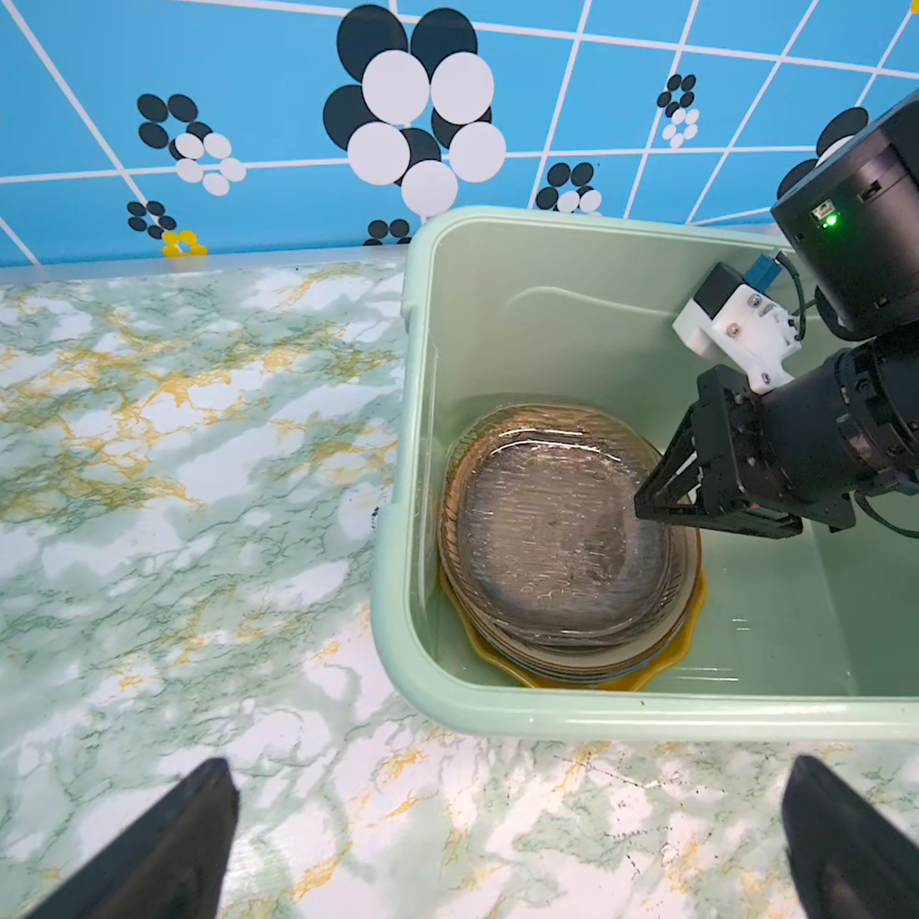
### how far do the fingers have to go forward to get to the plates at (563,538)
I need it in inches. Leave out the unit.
10.6

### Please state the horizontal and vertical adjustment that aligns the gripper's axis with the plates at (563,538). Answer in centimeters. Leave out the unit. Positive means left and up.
-4.6, -12.9

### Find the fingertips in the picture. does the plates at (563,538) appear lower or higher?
higher

